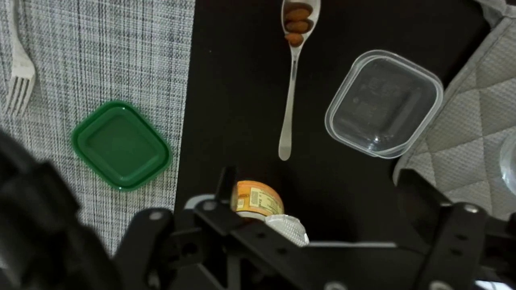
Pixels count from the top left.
the green lid_width: 9.2 centimetres
range to the green lid: 31.9 centimetres
